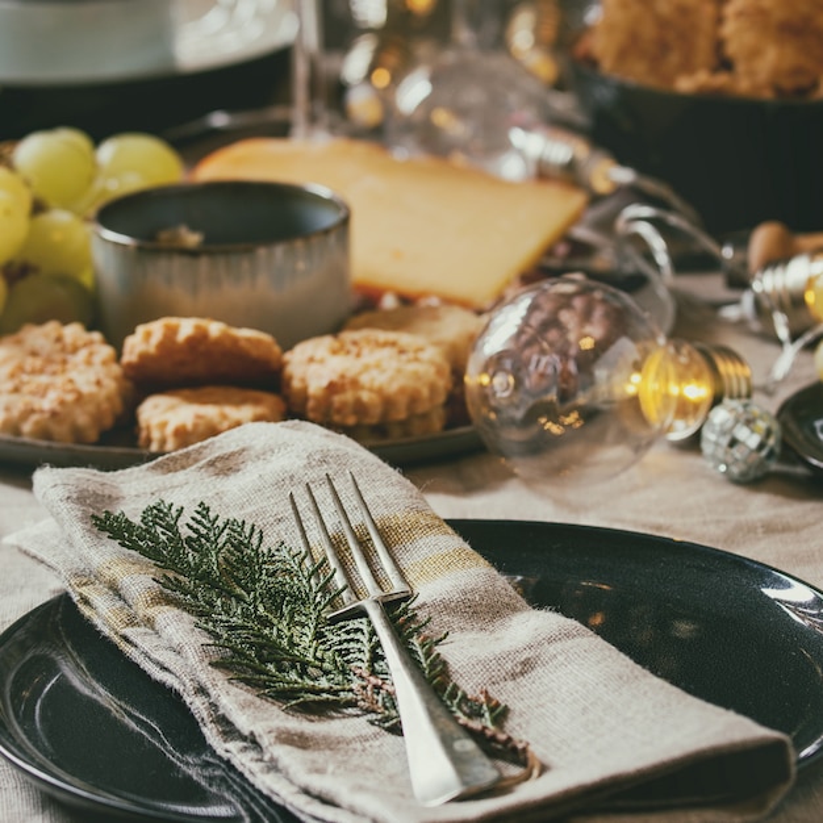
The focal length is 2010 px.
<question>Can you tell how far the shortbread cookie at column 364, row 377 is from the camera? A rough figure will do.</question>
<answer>about 68 cm</answer>
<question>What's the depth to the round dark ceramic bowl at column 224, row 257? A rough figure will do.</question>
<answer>about 71 cm</answer>
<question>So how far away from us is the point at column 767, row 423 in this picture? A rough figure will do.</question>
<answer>about 67 cm</answer>
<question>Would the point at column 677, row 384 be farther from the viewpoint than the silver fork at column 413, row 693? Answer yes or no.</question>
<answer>yes</answer>
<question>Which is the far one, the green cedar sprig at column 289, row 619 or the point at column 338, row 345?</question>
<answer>the point at column 338, row 345</answer>
